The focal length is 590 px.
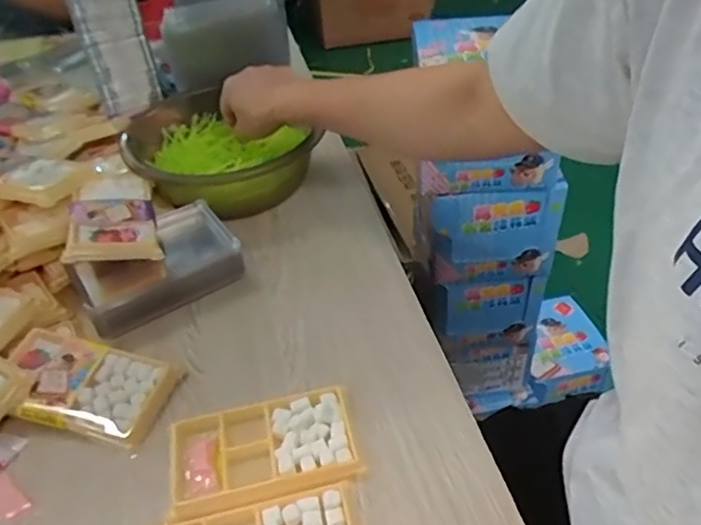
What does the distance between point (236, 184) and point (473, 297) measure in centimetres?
33.0

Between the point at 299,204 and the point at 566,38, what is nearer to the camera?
the point at 566,38

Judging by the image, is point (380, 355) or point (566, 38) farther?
point (380, 355)

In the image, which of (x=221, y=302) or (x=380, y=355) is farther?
(x=221, y=302)

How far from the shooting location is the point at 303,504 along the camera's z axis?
38.6 centimetres

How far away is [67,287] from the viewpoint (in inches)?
22.22

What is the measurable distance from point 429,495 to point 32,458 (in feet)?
0.954

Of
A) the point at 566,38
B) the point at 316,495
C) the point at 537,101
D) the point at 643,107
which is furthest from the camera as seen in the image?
the point at 316,495

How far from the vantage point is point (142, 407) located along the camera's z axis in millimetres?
453

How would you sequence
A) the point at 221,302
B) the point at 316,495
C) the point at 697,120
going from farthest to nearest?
the point at 221,302
the point at 316,495
the point at 697,120

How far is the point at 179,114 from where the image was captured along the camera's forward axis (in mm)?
745

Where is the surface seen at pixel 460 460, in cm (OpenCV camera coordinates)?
(7.7, 13.9, 41.6)

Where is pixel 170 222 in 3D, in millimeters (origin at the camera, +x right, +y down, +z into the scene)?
(-175, -38, 577)

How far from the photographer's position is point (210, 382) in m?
0.484

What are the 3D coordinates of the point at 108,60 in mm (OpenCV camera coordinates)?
(-338, -282, 831)

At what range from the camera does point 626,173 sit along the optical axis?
0.961 feet

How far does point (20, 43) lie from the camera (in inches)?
45.15

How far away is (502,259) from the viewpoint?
0.702 meters

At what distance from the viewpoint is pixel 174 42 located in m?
0.714

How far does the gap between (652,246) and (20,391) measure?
0.446 metres

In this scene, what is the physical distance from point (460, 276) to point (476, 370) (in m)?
0.209

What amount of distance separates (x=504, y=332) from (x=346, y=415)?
1.348ft

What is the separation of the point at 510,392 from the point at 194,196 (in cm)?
57.6
